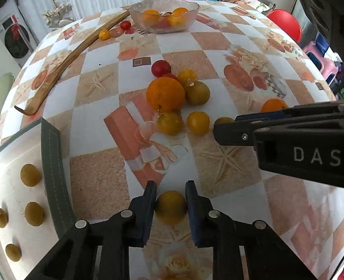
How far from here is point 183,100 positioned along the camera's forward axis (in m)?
0.139

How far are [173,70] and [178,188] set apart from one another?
0.144 metres

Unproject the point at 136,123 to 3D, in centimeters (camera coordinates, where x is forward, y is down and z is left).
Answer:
(15.2, -1.7, 3.7)

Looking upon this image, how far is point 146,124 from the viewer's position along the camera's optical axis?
152mm

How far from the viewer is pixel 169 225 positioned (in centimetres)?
10.7

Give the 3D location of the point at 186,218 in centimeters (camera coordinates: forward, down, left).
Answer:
(11.8, 6.8, -1.2)

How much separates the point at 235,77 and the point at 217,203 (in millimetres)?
159

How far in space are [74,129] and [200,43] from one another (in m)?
0.226

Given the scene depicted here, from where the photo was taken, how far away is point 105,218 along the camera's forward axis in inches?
4.55

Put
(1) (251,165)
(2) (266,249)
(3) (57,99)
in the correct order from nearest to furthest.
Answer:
(2) (266,249), (1) (251,165), (3) (57,99)

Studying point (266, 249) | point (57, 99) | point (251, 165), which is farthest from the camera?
point (57, 99)

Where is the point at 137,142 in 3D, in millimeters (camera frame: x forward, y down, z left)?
(144, 3, 33)

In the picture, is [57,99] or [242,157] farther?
[57,99]

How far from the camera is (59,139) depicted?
0.141 meters

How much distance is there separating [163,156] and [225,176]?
0.061 meters

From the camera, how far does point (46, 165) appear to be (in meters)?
0.100

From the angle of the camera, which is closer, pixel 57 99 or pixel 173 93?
pixel 173 93

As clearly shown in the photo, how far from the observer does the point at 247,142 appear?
0.094 metres

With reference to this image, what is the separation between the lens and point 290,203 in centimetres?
11.8

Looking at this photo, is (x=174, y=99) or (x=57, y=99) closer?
(x=174, y=99)

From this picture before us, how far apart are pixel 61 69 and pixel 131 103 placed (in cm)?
16.7

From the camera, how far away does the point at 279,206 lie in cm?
11.8

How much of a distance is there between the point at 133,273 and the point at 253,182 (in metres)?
0.145
